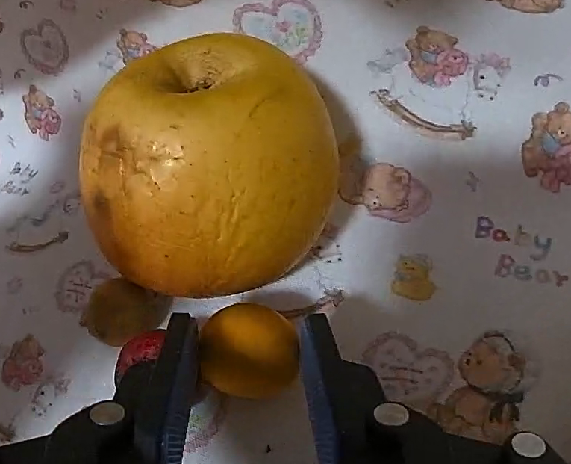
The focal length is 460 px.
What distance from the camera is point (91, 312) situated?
0.148 m

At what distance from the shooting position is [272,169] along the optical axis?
0.401ft

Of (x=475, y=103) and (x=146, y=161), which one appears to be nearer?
(x=146, y=161)

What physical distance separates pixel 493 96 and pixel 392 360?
0.335ft

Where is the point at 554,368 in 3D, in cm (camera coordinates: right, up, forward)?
(8.5, -4.3, 12.1)

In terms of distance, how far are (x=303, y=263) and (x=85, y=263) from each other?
0.096 metres

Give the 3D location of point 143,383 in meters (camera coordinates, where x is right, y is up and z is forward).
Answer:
(-0.028, -0.031, 0.087)

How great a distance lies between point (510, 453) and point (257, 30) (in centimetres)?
16.3

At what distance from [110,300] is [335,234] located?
8.5cm

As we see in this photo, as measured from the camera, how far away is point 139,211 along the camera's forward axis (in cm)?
11.9

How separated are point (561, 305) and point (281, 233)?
0.321ft

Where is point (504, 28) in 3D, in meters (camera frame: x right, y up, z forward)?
(0.076, 0.068, 0.133)

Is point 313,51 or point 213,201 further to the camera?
point 313,51

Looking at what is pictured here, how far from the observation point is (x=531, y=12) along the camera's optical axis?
0.124 m

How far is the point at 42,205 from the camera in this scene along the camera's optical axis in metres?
0.220

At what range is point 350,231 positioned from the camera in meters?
0.171

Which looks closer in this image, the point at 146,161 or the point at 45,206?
the point at 146,161

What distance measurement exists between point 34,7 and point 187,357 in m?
0.195

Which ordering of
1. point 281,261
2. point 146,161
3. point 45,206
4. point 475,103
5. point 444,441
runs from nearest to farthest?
point 444,441 → point 146,161 → point 281,261 → point 475,103 → point 45,206

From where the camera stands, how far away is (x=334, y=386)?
0.286ft

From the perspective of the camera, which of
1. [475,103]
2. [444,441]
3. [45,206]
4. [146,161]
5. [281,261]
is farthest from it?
[45,206]

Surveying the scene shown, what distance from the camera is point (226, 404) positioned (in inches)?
5.40

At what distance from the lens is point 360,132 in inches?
7.17
